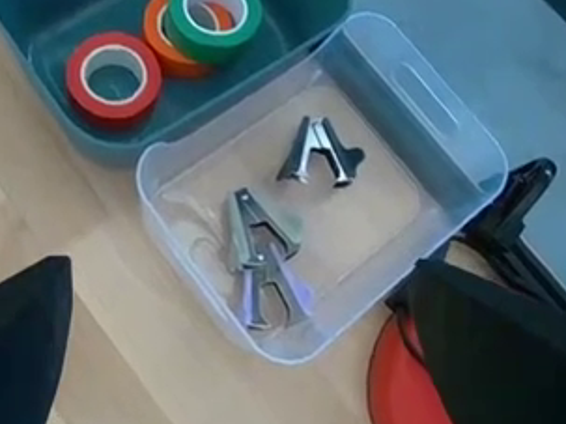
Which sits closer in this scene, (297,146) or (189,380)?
(189,380)

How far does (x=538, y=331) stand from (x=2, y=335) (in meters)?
0.067

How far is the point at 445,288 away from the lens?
10.0 centimetres

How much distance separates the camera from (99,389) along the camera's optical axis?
0.353 meters

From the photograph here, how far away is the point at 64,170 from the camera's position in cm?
37.9

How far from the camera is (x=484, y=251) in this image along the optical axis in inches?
17.48

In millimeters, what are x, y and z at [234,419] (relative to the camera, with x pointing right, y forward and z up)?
(-31, 374, -125)

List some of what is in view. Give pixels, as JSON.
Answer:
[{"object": "clear bin", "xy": [441, 144]}]

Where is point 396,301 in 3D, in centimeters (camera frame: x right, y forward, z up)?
(7.1, 40.6, -5.7)

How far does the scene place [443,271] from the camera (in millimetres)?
103

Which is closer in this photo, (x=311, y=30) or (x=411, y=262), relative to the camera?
(x=411, y=262)

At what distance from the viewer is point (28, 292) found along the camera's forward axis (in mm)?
84

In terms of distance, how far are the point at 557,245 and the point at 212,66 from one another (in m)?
1.247

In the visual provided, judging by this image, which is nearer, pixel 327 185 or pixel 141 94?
pixel 141 94

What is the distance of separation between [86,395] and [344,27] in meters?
0.277

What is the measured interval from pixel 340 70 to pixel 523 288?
193 mm

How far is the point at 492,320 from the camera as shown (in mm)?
89

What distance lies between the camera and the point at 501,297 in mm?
93
